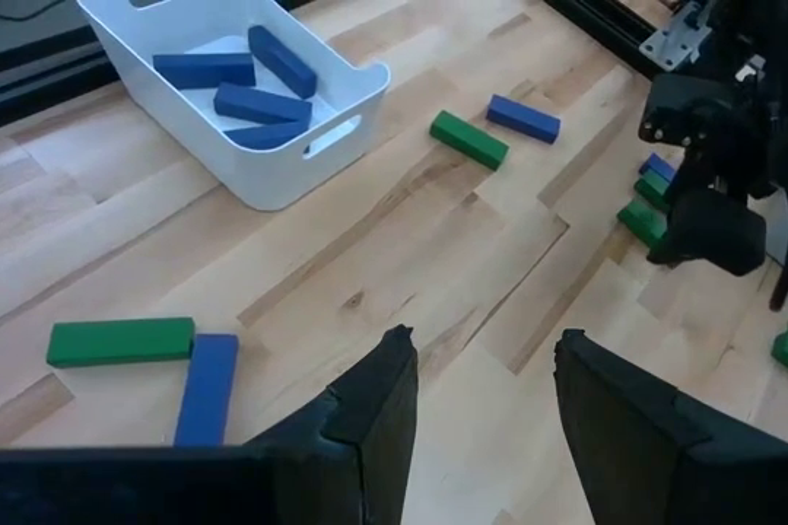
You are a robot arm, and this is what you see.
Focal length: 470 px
Width of the green block @ column 134, row 340 please.
25 mm.
Give the depth of the white bin @ column 175, row 26 relative to the camera.
391 mm.
I'd like the distance from the camera to the blue block @ column 209, row 387.
286 mm.
Give me the direct distance from the green block @ column 134, row 340 to the white bin @ column 175, row 26.
269 mm.
